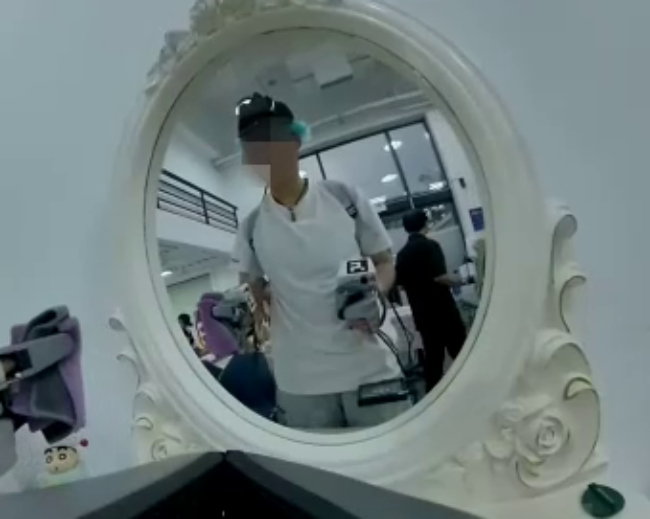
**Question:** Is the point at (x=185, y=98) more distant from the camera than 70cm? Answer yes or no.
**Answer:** No

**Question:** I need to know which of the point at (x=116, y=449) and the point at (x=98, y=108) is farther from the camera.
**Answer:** point at (x=98, y=108)

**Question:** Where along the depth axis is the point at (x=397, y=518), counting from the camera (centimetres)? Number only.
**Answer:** 5.8

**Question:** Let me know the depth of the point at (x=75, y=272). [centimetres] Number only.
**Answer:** 36.4

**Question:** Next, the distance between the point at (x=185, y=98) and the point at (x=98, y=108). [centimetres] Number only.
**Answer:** 16.5

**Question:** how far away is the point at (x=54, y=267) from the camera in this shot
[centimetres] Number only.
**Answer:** 37.0

